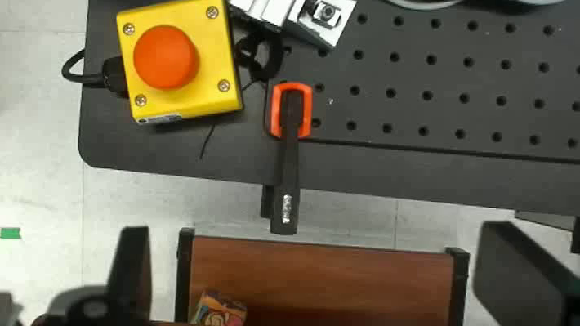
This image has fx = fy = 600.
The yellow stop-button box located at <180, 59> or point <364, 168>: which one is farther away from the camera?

point <364, 168>

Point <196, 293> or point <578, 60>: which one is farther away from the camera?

point <196, 293>

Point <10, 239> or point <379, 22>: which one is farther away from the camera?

point <10, 239>

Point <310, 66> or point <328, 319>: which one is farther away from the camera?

point <328, 319>

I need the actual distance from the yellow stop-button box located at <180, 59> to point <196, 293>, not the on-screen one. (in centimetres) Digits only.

82.9

